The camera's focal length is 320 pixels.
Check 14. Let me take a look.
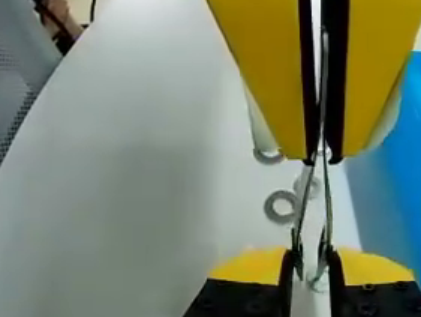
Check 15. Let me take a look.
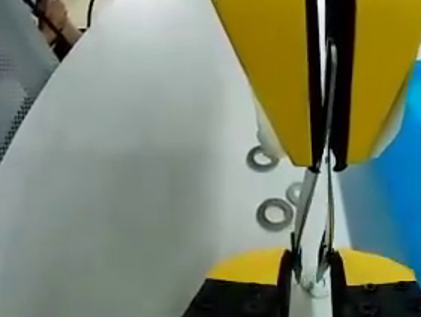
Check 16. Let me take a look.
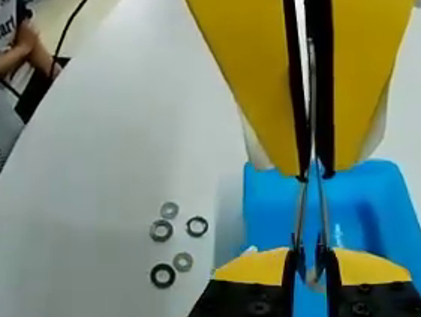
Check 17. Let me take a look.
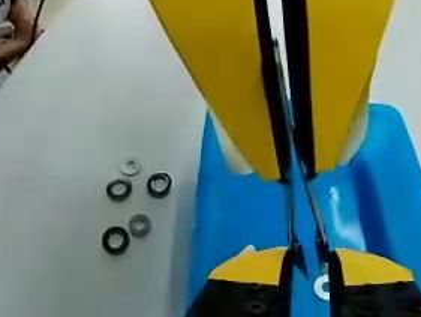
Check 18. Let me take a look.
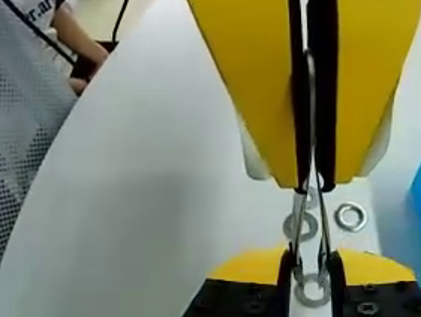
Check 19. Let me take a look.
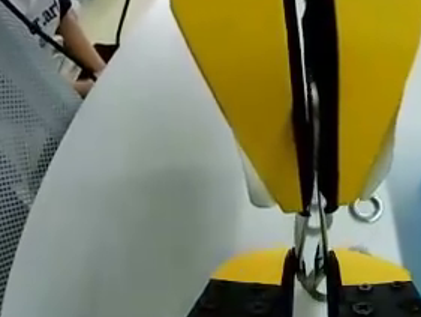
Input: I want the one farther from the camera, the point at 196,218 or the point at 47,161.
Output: It's the point at 47,161.
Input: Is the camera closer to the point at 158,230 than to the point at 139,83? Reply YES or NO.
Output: YES
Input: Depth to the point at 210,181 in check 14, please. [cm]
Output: I'd estimate 18.0 centimeters.
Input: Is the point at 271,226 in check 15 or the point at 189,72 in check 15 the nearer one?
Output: Going with the point at 271,226 in check 15.
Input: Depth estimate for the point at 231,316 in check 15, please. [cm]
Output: Maybe 7.4 centimeters.
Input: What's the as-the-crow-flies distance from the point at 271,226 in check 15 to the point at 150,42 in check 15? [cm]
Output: That's roughly 21.0 centimeters.
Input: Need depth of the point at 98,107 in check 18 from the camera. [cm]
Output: It's roughly 26.5 centimeters from the lens.
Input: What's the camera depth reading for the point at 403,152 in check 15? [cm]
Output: It's 17.8 centimeters away.
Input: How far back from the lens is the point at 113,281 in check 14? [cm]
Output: The camera is 14.8 centimeters from the point at 113,281 in check 14.
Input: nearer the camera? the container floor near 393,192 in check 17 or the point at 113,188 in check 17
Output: Pretty sure it's the container floor near 393,192 in check 17.
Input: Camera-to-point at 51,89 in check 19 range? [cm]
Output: Looks like 25.2 centimeters.
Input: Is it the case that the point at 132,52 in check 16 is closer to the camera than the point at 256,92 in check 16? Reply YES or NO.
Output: NO
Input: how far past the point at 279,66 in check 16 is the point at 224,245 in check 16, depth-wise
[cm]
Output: Around 18.7 centimeters, I think.
